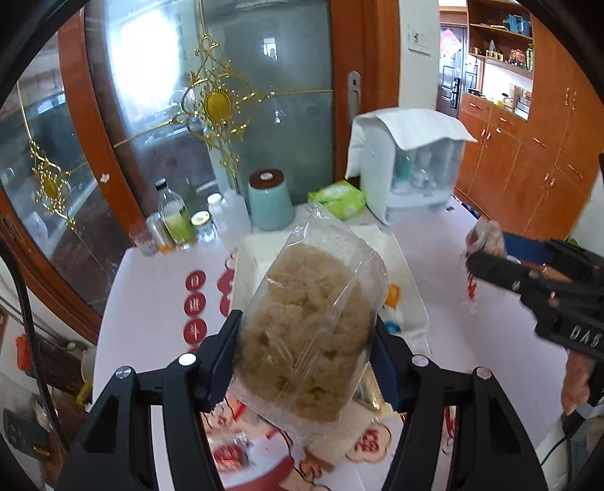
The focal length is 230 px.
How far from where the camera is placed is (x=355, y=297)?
99 millimetres

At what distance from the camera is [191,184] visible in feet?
1.879

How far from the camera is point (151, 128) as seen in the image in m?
0.425

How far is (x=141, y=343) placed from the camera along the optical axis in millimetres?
399

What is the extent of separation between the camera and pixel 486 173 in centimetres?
144.4

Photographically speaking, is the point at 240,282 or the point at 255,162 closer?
the point at 240,282

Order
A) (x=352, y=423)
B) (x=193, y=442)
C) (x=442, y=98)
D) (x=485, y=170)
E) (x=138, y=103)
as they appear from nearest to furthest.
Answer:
1. (x=193, y=442)
2. (x=352, y=423)
3. (x=138, y=103)
4. (x=485, y=170)
5. (x=442, y=98)

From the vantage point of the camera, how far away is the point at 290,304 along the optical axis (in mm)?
97

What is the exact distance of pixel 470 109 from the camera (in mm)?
1320

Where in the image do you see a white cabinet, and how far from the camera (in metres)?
(412, 166), 0.493 metres

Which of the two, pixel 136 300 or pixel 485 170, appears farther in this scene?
pixel 485 170

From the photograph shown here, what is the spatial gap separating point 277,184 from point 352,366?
0.497 metres

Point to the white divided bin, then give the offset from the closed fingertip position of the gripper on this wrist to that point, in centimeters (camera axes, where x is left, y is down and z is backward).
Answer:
(247, 276), offset (10.7, 0.7, -33.5)

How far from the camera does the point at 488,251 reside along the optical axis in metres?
0.121

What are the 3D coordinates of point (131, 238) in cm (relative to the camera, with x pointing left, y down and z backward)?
(50.5, -5.2, -56.1)

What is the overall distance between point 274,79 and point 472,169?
2049mm

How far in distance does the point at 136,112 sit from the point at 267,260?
1.668ft

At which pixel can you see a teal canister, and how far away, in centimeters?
(270, 200), 54.4 centimeters

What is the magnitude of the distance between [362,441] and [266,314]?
1.101 feet

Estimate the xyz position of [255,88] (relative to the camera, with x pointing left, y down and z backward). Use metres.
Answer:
(0.106, -0.399, -0.444)
